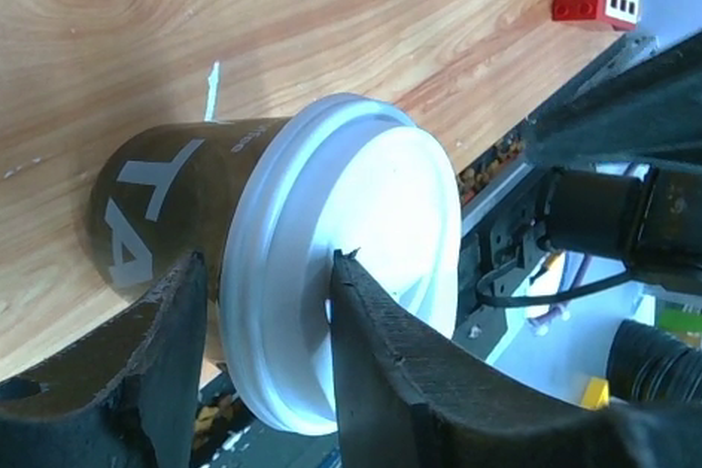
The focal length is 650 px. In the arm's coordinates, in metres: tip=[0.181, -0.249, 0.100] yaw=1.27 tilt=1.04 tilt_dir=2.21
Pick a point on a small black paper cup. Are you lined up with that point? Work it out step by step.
Small black paper cup: at (160, 193)
Spot straight below the gripper: (135, 233)
Offset right in the image ≈ 0.006 m
Offset up in the image ≈ 0.012 m
Image right, in the arm's axes = (cos(yaw), sin(yaw)) = (cos(1.27), sin(1.27)) = (0.296, 0.955)
Image up, in the arm's axes = (-sin(yaw), cos(yaw)) = (-0.955, 0.296)
Move = offset right × image right + offset up × image up = 0.006 × (0.296, 0.955) + 0.012 × (-0.955, 0.296) = (-0.010, 0.009) m
Goal = tip + move = (0.181, -0.249) + (-0.010, 0.009) = (0.171, -0.240) m
Distance to move = √((-0.010)² + 0.009²) = 0.013 m
Lined up (within 0.02 m)? 0.013 < 0.02, so yes
